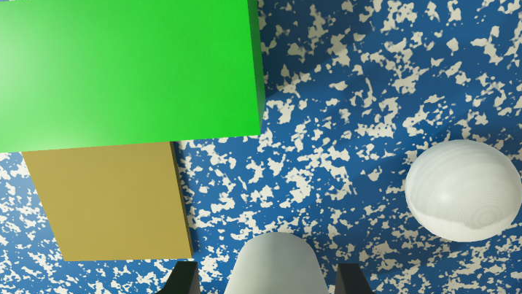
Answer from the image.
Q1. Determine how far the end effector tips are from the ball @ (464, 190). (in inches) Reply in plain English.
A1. The ball @ (464, 190) sits 4.1 in from the gripper's fingertips.

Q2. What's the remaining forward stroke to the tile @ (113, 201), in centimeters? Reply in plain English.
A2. Only counting the approach direction, the tile @ (113, 201) is forward of the fingertip plane by 7.6 cm.

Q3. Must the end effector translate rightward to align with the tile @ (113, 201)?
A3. No.

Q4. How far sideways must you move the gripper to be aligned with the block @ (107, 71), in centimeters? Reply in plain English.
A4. The lateral shift required before the jaws line up with the block @ (107, 71) is 6.4 cm left.

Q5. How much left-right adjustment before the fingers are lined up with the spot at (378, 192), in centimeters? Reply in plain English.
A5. Measured sideways from the fingers, the position of the spot at (378, 192) is 7.3 cm right.

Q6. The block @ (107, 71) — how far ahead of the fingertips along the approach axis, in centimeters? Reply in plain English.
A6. The gripper's remaining advance to be level with the block @ (107, 71) is 1.9 cm.

